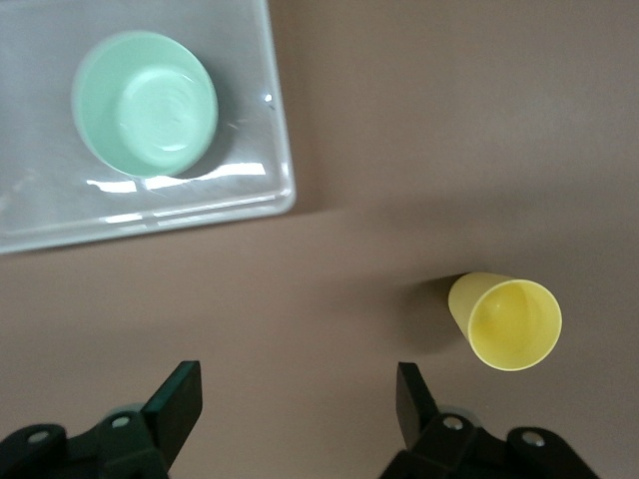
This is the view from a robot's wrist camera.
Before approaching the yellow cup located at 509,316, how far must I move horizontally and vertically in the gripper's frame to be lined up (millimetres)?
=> right by 186 mm and down by 24 mm
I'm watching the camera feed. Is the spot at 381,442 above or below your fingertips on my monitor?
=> below
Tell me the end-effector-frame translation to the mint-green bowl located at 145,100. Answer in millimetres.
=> left by 159 mm, up by 181 mm and forward by 219 mm
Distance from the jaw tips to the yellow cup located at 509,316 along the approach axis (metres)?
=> 0.20 m
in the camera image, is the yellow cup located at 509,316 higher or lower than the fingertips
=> higher
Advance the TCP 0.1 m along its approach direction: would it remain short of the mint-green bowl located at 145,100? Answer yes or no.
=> yes
